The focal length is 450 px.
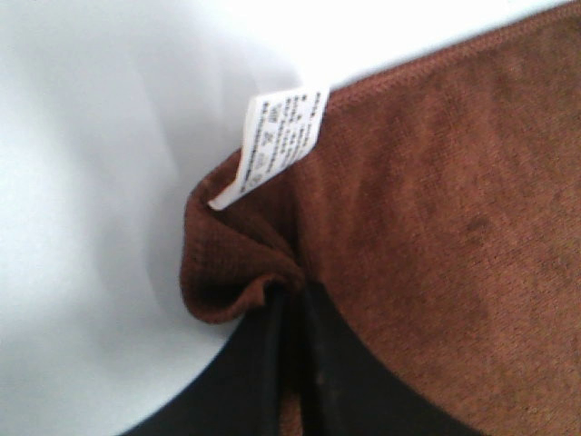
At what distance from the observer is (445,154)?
5.81 inches

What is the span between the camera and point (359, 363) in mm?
79

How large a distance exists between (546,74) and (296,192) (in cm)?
10.6

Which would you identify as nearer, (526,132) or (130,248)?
(130,248)

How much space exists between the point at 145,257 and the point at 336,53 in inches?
3.19

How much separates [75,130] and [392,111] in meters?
0.091

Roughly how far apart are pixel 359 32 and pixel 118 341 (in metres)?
0.112

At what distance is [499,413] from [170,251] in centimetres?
12.2

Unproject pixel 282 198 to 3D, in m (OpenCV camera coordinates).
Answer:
(-0.002, 0.000, 0.127)

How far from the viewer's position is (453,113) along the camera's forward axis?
14.9cm

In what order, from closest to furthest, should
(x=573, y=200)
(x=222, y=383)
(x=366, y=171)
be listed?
1. (x=222, y=383)
2. (x=366, y=171)
3. (x=573, y=200)

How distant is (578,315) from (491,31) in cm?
10.5

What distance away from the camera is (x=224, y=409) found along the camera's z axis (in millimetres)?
65

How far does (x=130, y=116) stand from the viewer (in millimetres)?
119

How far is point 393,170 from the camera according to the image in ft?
0.465

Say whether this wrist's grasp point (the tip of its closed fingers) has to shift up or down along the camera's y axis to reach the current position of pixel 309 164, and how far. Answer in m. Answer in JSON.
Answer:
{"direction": "up", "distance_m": 0.041}

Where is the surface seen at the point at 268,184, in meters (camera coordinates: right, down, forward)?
(-0.006, -0.004, 0.126)

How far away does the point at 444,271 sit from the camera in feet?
0.477

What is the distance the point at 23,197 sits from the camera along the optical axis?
11.2 centimetres

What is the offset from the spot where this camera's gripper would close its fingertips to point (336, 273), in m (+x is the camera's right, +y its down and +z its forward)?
(0.014, -0.009, 0.014)

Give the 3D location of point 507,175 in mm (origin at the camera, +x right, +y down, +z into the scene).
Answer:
(75, -8, 156)

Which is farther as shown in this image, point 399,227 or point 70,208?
point 399,227

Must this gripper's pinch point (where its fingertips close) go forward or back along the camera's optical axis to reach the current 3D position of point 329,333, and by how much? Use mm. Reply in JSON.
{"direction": "back", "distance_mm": 31}

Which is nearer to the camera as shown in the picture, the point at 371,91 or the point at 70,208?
the point at 70,208

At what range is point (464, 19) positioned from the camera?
149 mm

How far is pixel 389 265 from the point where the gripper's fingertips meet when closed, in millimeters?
39

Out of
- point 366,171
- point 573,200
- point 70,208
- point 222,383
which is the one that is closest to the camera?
point 222,383
